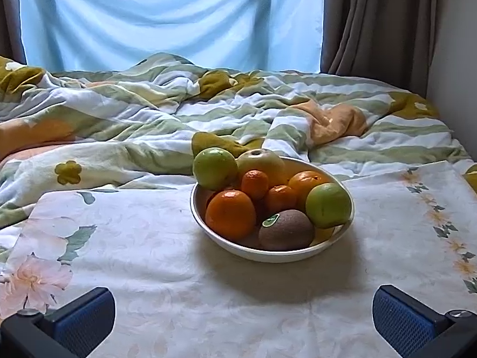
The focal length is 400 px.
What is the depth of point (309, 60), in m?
1.677
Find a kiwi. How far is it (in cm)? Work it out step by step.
Position in the image: (289, 230)
Edge pixels: (258, 230), (314, 230)
Size in pixels = 314 − 258 = 56 px
Actual size ≈ 6.0 cm
Depth = focal length × actual size / size in pixels = 400 × 6.0 / 56 = 42.9 cm
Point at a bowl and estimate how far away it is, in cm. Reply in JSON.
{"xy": [310, 251], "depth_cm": 41.0}
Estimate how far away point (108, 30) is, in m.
1.507
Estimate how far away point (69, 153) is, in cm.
87.8
